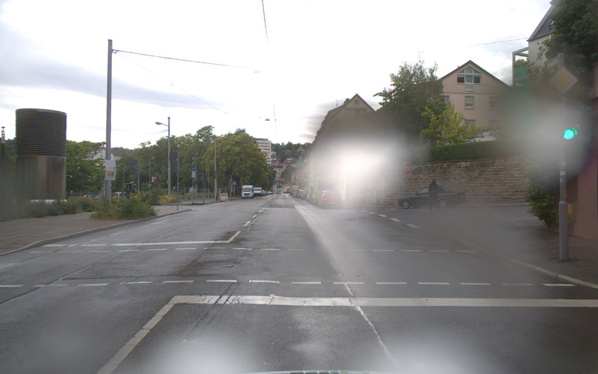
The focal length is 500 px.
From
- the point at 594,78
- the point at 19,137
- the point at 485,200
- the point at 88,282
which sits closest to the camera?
the point at 88,282

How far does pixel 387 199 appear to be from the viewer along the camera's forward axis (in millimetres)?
39588

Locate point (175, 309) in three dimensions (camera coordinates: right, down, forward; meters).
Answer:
(-1.65, 1.54, 6.47)

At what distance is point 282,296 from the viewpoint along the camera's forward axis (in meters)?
7.28

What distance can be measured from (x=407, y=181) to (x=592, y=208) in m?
25.6

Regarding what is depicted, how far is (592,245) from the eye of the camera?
1193cm

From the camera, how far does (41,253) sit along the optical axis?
12.4m

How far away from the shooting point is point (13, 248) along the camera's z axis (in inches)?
505

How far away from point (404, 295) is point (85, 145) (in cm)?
3844

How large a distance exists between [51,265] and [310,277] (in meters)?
5.66

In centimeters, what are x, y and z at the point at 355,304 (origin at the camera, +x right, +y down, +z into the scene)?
(69, 154, 676)

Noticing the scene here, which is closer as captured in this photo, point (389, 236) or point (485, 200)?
point (389, 236)

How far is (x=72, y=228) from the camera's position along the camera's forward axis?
59.2ft

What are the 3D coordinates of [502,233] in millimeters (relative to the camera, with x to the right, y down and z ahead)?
(6120, 1462, 15531)

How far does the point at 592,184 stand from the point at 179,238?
11517 mm

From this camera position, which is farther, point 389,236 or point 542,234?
point 389,236

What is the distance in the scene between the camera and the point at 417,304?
6.75m

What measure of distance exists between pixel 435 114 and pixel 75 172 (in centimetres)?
2796

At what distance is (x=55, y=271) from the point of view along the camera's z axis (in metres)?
9.54

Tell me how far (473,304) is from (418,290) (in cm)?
97

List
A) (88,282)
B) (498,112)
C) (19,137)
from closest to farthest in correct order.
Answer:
(88,282)
(19,137)
(498,112)

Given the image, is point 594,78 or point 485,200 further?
point 485,200

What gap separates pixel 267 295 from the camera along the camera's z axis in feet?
23.9
